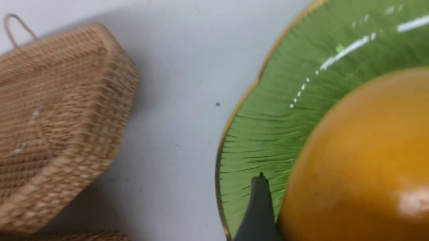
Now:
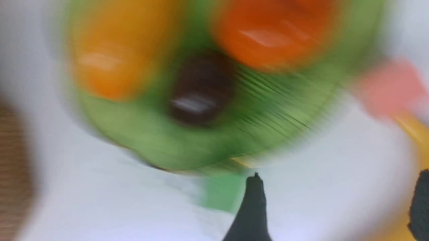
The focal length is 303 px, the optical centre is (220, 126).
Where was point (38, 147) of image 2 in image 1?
out of view
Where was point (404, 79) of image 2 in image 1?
out of view
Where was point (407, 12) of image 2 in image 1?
out of view
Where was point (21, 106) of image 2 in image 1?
out of view
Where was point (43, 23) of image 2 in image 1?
[207, 162]
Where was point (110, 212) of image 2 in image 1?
out of view
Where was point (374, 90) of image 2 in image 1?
out of view
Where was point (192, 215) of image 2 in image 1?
out of view
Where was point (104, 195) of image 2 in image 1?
out of view
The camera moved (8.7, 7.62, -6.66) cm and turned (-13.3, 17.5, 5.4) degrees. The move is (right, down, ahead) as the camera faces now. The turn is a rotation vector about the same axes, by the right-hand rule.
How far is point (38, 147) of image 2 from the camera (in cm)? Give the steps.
Match in image 1: out of view, so can't triangulate
Depth ≈ 30.1 cm
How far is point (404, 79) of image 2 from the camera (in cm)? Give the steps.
Match in image 1: out of view, so can't triangulate
Depth ≈ 20.3 cm
